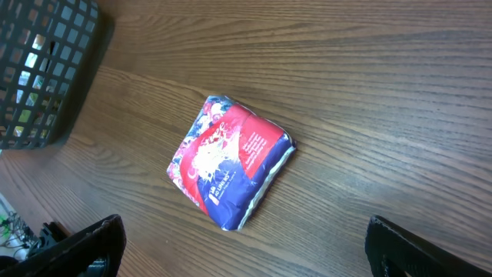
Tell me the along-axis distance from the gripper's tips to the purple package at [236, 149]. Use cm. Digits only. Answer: 18.1
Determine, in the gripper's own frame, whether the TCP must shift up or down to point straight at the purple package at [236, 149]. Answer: down
